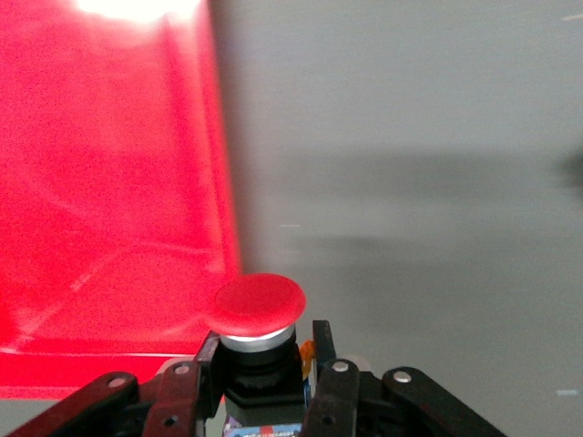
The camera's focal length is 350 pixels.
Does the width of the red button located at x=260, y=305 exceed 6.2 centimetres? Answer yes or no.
No.

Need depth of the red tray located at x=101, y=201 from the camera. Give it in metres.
It's about 0.257 metres away.

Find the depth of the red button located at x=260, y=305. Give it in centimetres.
Roughly 12.2 centimetres.

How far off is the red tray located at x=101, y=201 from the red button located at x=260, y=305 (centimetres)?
Approximately 19.1 centimetres.

